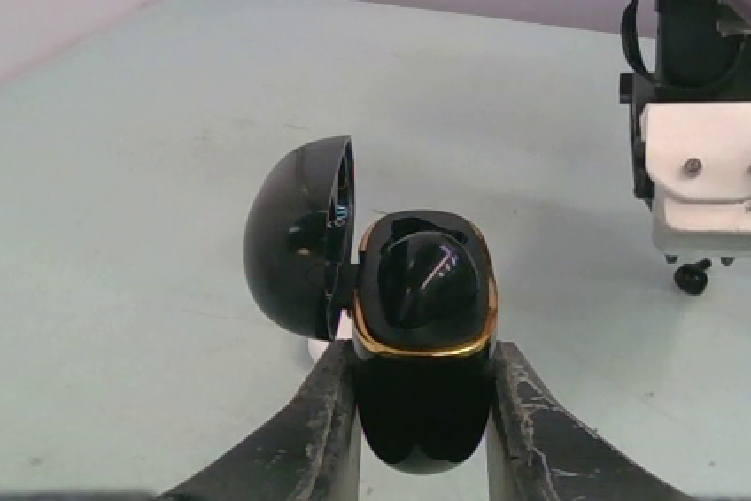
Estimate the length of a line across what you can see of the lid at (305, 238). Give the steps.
Actual size ~ 1.6 cm
Endpoints: (243, 238), (351, 238)
Apparent size = 351 - 243 = 108 px
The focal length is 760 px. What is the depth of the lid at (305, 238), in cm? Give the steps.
Depth = focal length * actual size / apparent size = 760 * 1.6 / 108 = 11.3 cm
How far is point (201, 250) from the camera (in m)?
0.476
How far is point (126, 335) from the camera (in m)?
0.421
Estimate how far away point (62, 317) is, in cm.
43.5
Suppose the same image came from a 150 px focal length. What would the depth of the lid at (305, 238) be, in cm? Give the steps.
Depth = focal length * actual size / apparent size = 150 * 1.6 / 108 = 2.2 cm
